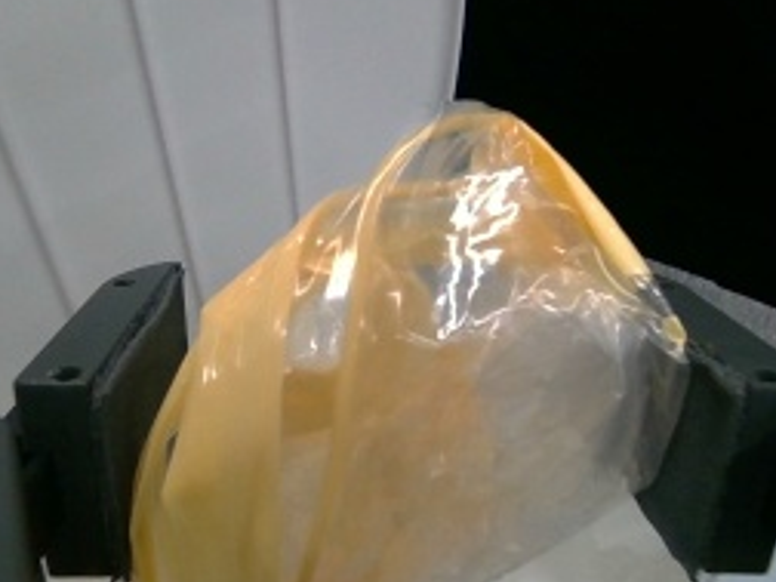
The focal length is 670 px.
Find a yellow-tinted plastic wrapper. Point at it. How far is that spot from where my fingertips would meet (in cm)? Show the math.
Where the fingertips would meet: pixel (405, 358), depth ≈ 11.2 cm
Yellow-tinted plastic wrapper: pixel (420, 411), depth ≈ 8.0 cm
Forward = object depth - fingertip depth = 8.0 - 11.2 = -3.2 cm
Right of the fingertips ≈ -0.1 cm
Down from the fingertips ≈ 0.4 cm
Total distance = sqrt(forward^2 + right^2 + down^2) = sqrt((-3.2)^2 + (-0.1)^2 + 0.4^2) = 3.2 cm
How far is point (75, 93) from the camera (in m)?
0.14
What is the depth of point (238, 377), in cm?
8.1
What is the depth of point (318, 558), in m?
0.08
